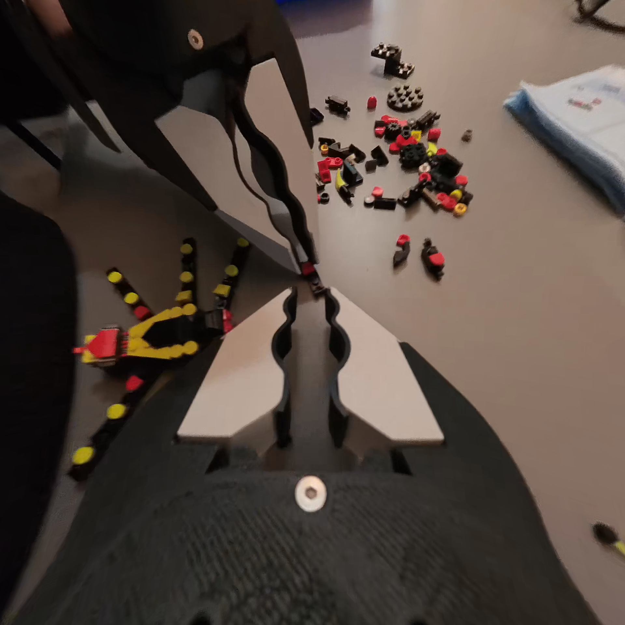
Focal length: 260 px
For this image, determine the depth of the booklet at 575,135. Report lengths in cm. 18.7 cm
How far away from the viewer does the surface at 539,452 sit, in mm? 133 mm
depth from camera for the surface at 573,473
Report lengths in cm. 12.9 cm
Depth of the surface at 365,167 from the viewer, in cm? 21.3 cm
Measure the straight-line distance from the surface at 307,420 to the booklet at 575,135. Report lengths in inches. 10.6 in
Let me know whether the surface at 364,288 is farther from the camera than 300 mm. nope
